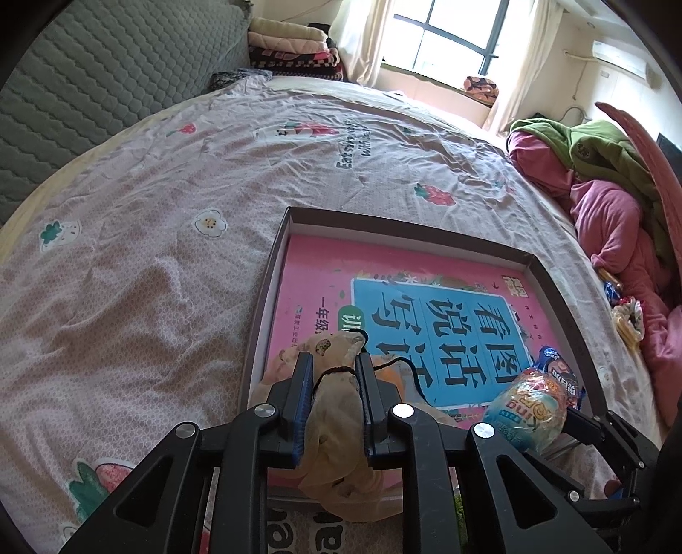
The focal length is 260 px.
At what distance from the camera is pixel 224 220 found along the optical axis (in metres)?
0.23

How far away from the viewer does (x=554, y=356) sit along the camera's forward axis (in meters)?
0.17

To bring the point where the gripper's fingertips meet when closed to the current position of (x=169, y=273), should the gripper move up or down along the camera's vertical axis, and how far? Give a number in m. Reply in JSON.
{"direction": "up", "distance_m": 0.050}

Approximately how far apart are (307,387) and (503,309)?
0.23 m

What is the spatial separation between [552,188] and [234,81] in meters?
1.28

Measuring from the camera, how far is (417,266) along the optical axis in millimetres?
248

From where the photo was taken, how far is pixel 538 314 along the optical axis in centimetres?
23.3

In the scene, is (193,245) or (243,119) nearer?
(193,245)

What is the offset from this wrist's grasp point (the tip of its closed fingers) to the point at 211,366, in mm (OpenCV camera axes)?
(-82, 13, 23)

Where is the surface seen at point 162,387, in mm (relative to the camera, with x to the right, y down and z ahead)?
(-114, 62, 137)

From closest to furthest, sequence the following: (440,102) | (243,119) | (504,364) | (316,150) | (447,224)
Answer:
1. (504,364)
2. (447,224)
3. (316,150)
4. (243,119)
5. (440,102)

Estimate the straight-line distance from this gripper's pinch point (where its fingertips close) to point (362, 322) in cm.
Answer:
6.8

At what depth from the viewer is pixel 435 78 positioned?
1912mm

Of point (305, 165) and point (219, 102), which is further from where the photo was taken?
point (219, 102)

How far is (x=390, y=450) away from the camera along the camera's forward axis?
6.4 cm

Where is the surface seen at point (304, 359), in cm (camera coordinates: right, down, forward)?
(-1.3, 2.7, 10.3)

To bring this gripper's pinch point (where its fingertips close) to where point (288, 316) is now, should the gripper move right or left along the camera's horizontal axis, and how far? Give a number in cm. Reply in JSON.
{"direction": "left", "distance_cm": 3.5}

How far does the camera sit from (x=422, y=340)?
19.1 centimetres

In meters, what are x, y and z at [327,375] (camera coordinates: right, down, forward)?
(-0.004, 0.033, 0.102)

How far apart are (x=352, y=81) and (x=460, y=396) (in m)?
2.51

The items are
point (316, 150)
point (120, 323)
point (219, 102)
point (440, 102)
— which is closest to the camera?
point (120, 323)

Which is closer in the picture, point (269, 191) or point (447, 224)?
point (269, 191)

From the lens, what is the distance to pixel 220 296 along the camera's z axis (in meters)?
0.19

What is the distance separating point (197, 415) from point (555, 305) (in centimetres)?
35.5

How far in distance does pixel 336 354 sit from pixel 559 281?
38.6 cm

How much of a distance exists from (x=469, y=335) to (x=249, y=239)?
0.21 m

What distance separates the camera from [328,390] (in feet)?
0.31
